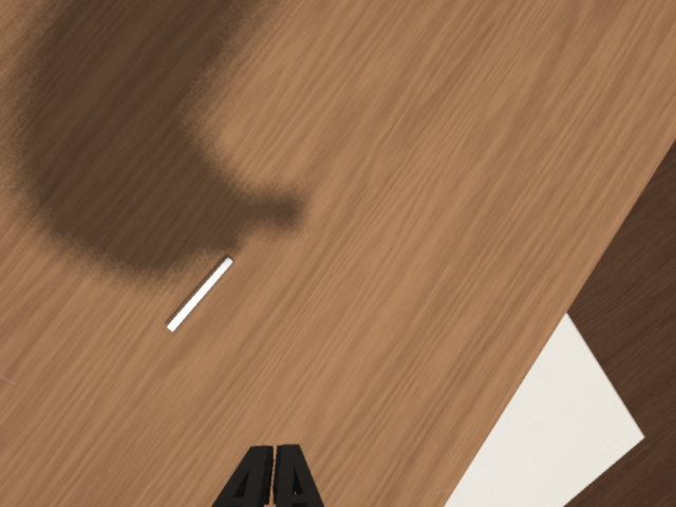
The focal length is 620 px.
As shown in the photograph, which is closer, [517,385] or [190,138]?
[190,138]

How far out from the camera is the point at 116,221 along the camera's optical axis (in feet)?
1.04

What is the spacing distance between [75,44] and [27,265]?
11.5 cm

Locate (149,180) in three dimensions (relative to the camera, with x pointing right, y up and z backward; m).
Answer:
(-0.099, 0.038, -0.323)

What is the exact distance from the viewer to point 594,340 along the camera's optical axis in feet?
4.27

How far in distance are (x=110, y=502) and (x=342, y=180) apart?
0.679ft

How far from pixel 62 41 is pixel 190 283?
0.14m

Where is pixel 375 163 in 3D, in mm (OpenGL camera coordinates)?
(21, 51, -348)

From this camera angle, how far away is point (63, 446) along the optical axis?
31.0cm

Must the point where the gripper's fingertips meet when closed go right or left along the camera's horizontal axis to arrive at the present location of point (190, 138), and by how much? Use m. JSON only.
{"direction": "left", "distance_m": 0.063}

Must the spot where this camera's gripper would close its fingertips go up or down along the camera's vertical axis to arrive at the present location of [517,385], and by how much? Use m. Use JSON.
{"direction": "down", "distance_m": 0.028}

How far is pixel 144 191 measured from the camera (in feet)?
1.06

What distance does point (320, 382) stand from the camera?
1.106 ft

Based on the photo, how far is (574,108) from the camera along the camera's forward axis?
374mm

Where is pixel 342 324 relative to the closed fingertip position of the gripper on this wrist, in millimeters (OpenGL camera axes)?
(18, 9, -190)

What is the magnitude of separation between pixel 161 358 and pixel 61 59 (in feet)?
0.53

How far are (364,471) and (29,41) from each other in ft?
0.94

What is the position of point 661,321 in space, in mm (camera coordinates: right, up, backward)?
(700, -147, -1335)

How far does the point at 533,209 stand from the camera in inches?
14.44

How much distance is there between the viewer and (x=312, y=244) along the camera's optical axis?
339 millimetres

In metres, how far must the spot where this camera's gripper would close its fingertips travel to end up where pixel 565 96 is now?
0.31

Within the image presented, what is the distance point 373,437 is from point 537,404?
0.333 feet

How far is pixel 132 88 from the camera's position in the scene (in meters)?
0.32

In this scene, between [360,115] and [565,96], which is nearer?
[360,115]

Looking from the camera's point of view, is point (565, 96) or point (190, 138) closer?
point (190, 138)
